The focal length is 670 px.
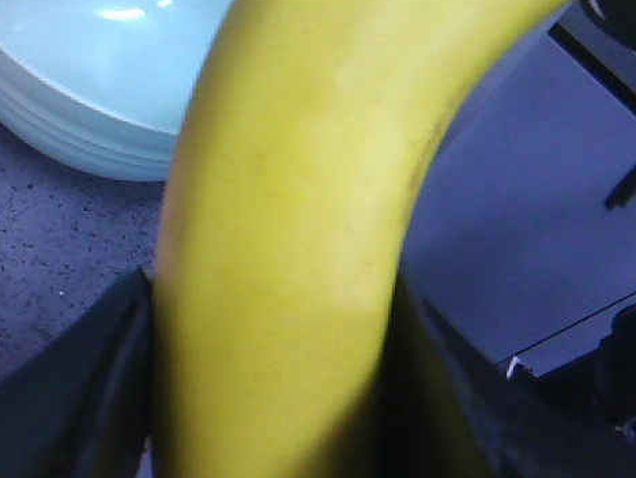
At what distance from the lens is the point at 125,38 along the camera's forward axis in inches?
15.82

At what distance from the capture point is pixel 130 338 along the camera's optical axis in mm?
96

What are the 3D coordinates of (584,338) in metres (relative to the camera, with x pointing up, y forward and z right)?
(-0.172, 1.240, 0.470)

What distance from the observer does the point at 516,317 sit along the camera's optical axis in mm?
1297

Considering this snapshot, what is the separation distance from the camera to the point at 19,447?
6.8 cm

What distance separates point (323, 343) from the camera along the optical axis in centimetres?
9.7

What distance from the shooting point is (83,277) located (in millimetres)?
324

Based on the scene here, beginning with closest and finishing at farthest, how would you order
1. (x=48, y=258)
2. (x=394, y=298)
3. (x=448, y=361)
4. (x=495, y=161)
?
(x=448, y=361) < (x=394, y=298) < (x=48, y=258) < (x=495, y=161)

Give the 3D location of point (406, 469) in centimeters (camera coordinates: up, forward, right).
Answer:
(-3.3, 10.2, 1.3)

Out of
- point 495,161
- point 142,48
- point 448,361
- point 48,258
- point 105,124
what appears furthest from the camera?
point 495,161

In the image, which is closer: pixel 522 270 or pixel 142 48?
pixel 142 48

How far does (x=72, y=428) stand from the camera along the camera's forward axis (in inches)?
2.94

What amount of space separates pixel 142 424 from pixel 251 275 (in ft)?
0.112

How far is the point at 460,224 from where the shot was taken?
1.242m

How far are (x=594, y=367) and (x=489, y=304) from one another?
792mm

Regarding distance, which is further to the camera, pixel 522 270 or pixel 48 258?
pixel 522 270

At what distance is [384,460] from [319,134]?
5.5cm

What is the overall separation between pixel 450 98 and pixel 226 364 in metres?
0.050

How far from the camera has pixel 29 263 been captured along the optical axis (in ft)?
1.026

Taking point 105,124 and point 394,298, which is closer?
point 394,298

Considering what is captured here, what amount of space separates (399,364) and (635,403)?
44.4 cm

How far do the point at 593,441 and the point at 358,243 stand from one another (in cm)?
3.7

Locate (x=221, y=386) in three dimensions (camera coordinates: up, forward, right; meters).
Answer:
(-0.021, 0.098, -0.014)
